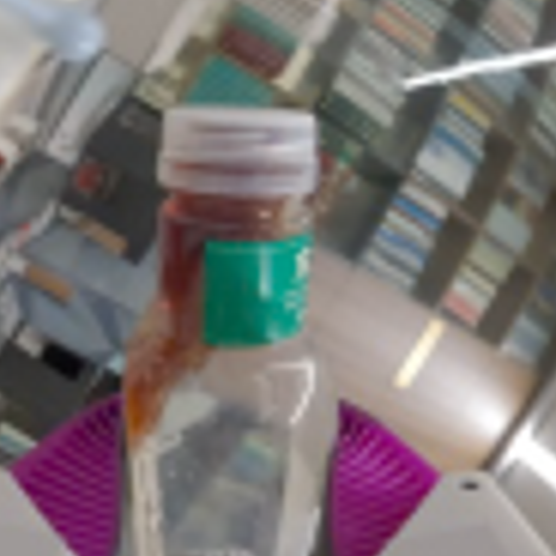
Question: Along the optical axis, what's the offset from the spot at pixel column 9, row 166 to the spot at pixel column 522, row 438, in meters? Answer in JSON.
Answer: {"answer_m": 2.27}

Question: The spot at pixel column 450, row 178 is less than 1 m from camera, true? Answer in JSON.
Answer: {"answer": false}

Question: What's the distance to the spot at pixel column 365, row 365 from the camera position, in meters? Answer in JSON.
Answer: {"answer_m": 2.40}

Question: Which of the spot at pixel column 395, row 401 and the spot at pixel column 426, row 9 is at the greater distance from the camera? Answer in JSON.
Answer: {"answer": "spot at pixel column 395, row 401"}

